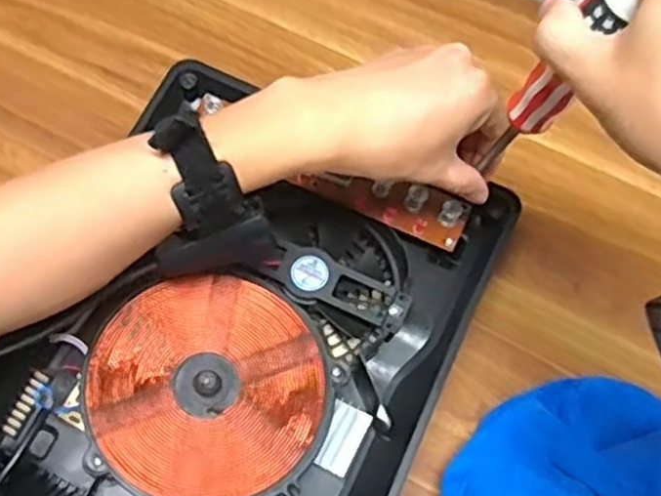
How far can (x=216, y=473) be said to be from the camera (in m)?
0.431

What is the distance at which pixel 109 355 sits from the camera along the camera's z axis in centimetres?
45.2

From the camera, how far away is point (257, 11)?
66.0 centimetres

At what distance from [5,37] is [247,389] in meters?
0.386

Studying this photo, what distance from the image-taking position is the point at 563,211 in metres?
0.584

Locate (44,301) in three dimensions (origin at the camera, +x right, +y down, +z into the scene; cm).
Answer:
(-15.4, 2.8, 37.4)

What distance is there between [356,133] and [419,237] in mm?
138

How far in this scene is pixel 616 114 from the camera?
0.294 m

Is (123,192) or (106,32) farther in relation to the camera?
(106,32)

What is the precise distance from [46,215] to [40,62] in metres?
0.313

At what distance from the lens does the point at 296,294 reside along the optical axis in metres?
0.496

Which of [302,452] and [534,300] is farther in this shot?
[534,300]

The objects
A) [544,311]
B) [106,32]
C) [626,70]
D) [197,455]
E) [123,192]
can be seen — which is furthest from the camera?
[106,32]

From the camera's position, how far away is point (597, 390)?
511 millimetres

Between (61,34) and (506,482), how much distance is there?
505 mm

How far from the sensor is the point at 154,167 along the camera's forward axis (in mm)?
371

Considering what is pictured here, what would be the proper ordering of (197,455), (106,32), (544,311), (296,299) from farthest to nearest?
(106,32) → (544,311) → (296,299) → (197,455)

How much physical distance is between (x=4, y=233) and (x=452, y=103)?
244mm

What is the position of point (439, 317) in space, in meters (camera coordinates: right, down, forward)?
(0.074, 0.049, 0.513)

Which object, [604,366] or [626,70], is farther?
[604,366]

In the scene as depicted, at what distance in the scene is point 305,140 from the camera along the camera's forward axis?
0.391 metres

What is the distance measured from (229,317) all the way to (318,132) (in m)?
0.147

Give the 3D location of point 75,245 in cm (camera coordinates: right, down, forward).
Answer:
(-13.2, -0.1, 36.4)
